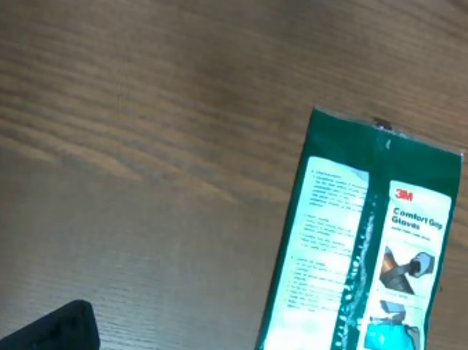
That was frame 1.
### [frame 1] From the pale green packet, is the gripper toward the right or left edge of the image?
left

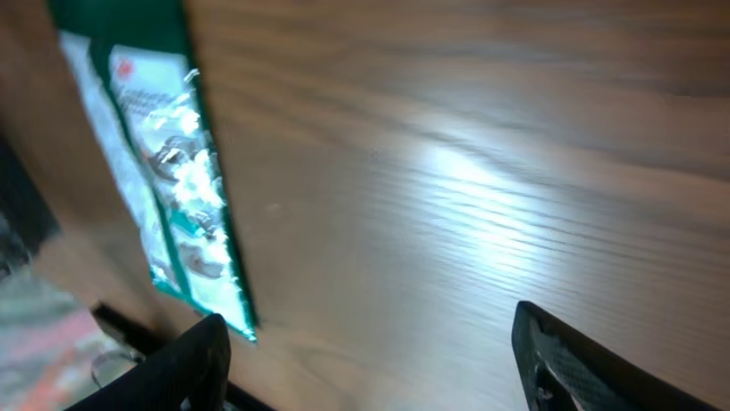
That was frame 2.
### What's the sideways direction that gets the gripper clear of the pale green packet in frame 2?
right

